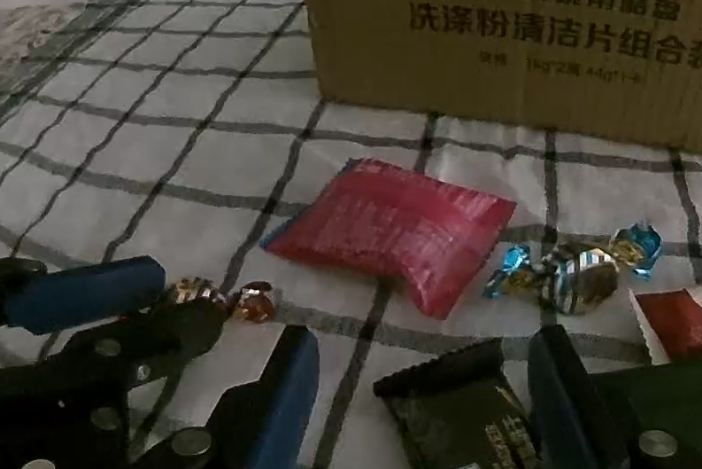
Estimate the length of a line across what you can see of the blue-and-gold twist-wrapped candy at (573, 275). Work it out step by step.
Actual size ≈ 2.4 cm
Edges: (568, 242), (580, 313)
Size in the image = sqrt((580 - 568)^2 + (313 - 242)^2) = 72 px
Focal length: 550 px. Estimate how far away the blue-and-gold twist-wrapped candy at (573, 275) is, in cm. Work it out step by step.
Distance = focal length * actual size / size in the image = 550 * 2.4 / 72 = 18.3 cm
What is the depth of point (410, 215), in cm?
18.5
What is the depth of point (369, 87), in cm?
26.1
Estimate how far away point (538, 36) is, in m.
0.217
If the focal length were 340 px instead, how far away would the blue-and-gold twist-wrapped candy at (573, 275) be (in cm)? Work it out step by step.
Distance = focal length * actual size / size in the image = 340 * 2.4 / 72 = 11.3 cm
